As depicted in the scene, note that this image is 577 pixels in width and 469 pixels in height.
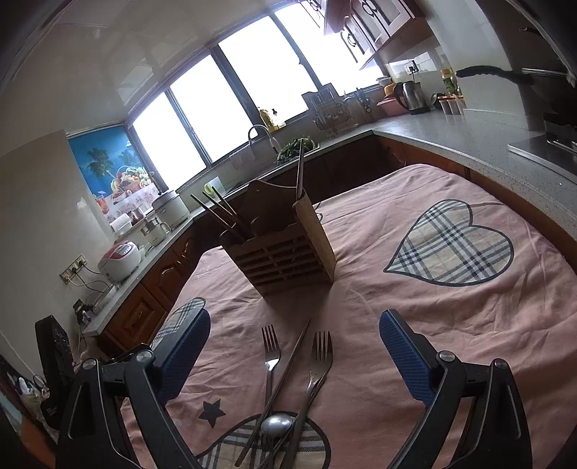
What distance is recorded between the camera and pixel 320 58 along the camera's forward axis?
145.6 centimetres

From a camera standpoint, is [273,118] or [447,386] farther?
[273,118]

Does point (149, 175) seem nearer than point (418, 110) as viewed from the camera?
No

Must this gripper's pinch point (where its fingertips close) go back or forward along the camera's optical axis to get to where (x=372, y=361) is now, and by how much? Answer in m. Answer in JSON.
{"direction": "forward", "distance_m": 0.072}

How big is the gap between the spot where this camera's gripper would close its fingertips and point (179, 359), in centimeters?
7.4

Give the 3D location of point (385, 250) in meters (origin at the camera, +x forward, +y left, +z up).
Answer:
(0.339, -0.149, -0.005)

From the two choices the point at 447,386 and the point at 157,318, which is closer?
the point at 447,386

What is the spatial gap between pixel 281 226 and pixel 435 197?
0.996 ft

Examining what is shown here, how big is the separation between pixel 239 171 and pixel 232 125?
0.508 meters

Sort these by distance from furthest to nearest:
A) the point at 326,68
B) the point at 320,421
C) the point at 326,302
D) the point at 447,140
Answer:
the point at 326,68
the point at 447,140
the point at 326,302
the point at 320,421

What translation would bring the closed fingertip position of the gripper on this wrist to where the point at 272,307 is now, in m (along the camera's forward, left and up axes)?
(0.234, 0.036, -0.063)

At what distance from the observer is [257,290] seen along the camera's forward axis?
40.0cm

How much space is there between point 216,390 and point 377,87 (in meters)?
2.084

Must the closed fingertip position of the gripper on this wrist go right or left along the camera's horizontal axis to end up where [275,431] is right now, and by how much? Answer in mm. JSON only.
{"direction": "left", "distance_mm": 20}

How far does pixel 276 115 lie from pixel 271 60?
60.5 cm

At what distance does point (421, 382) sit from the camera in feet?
0.205

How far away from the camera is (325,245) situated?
14.00 inches

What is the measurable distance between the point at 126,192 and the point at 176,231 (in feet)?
3.042

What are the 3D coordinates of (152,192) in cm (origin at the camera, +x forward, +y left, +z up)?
(207.6, 158.1, 62.3)

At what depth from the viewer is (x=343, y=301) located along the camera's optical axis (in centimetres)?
29.8

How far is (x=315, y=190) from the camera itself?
1.395 meters

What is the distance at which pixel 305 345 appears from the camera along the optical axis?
0.265m

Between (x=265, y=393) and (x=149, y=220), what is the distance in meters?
1.678

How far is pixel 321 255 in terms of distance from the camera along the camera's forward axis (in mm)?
328

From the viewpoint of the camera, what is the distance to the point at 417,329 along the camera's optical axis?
20.3 cm

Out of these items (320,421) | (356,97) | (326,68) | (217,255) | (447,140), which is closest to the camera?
(320,421)

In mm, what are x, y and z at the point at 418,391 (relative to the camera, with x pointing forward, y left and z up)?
(63, -49, -56)
